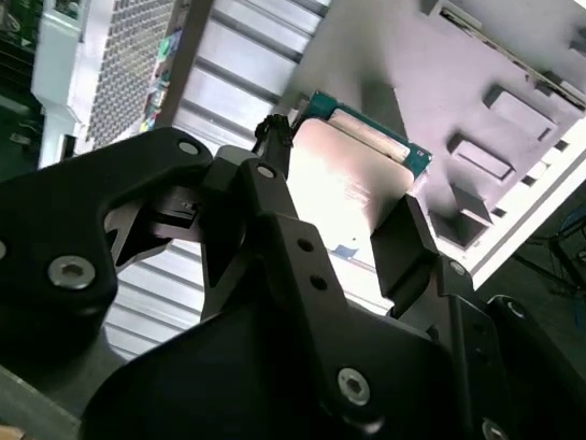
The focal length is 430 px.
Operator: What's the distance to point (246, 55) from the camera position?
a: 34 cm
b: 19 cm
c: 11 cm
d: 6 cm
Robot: a
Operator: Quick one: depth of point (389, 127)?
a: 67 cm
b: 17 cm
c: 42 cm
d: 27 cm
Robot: d
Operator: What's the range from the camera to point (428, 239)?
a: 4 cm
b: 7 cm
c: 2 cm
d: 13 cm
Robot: d
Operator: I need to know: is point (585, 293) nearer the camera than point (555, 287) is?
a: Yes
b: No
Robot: a
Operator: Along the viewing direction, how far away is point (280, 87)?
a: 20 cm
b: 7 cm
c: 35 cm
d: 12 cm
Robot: c
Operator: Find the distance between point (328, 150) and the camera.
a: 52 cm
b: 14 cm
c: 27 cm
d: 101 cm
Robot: b
